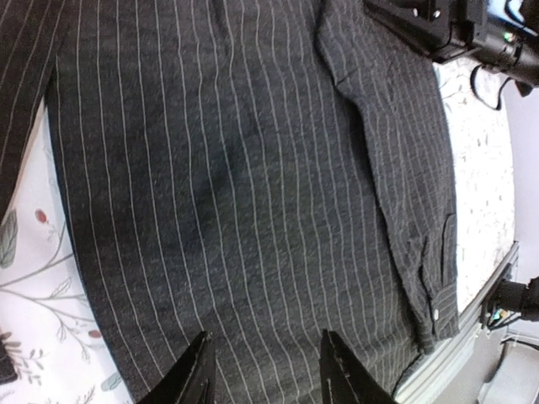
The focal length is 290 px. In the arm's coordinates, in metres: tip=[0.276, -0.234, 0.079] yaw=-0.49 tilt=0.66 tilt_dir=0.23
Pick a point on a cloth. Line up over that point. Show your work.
Cloth: at (257, 198)
Going straight down, the gripper lands at: (204, 286)
Gap right in the picture: about 0.036 m
Gap up in the picture: about 0.050 m
Picture right, in the arm's axes = (cos(yaw), sin(yaw)) = (cos(-0.49), sin(-0.49)) = (0.882, -0.471)
Picture up, in the arm's axes = (-sin(yaw), cos(yaw)) = (0.471, 0.882)
Move = gap right * picture right + gap up * picture up = 0.036 * (0.882, -0.471) + 0.050 * (0.471, 0.882) = (0.055, 0.027) m
Goal = tip + move = (0.276, -0.234) + (0.055, 0.027) = (0.331, -0.207) m
Distance to move = sqrt(0.055^2 + 0.027^2) = 0.061 m
Already lined up (within 0.02 m)? 0.061 >= 0.02, so no
